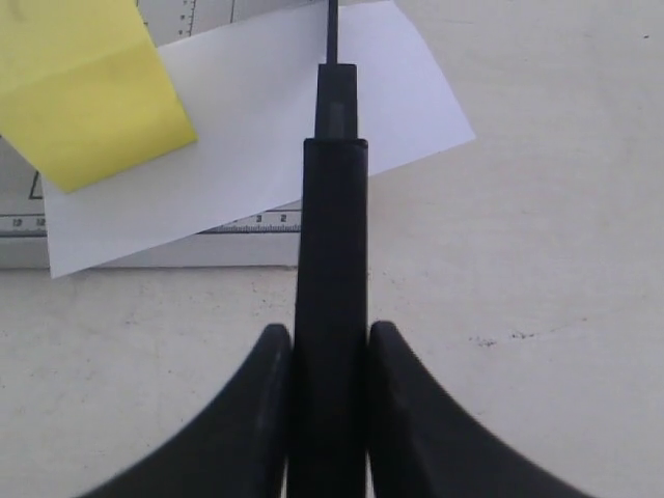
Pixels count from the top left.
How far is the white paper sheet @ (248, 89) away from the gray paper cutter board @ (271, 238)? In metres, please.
0.073
